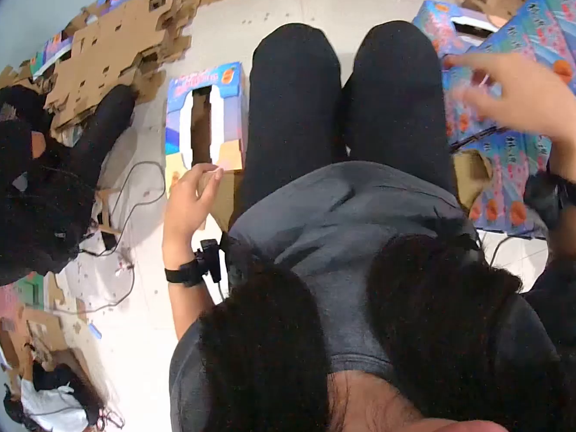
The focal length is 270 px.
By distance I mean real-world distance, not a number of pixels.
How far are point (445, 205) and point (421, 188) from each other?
4.7 cm

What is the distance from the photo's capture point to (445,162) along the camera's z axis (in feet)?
1.15

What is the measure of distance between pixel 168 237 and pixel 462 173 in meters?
0.52

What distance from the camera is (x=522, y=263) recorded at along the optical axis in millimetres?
832

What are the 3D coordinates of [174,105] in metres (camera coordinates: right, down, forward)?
(-0.375, -0.338, 0.740)

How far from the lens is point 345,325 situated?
18.5cm

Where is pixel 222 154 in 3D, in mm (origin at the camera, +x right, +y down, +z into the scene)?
(-190, -168, 719)

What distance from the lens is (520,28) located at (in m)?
0.28

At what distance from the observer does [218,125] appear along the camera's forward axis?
2.377 feet

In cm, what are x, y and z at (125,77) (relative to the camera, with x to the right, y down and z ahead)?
(-68.1, -52.2, 80.1)

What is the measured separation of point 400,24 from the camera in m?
0.31

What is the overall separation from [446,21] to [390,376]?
0.93m

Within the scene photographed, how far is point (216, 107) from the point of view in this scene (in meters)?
0.73

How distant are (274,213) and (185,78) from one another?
65.8cm

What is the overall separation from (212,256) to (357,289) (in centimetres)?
28.7

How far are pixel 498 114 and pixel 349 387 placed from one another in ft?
0.81

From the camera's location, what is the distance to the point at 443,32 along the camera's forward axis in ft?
1.83

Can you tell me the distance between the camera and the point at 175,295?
36.8cm
